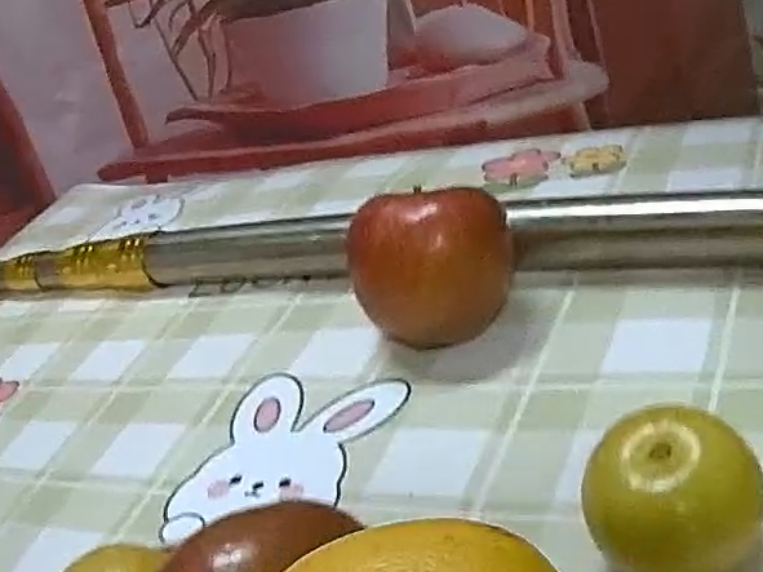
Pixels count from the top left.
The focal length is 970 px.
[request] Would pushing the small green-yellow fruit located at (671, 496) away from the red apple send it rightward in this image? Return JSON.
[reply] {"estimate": "yes"}
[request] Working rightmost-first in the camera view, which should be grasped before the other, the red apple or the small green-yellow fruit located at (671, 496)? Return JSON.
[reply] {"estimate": "the small green-yellow fruit"}
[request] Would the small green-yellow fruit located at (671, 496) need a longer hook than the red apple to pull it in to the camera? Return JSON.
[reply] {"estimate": "no"}
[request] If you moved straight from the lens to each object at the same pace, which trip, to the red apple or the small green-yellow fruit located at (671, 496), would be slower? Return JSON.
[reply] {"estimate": "the red apple"}
